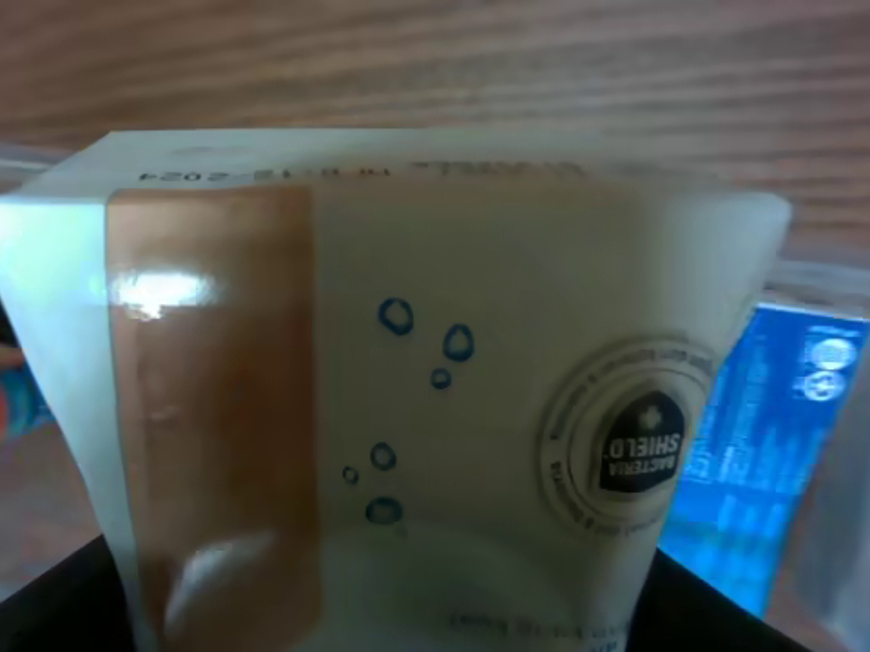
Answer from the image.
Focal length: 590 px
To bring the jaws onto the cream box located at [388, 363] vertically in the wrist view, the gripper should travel 0.041 metres up.
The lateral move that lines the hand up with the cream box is 0.003 metres to the right.
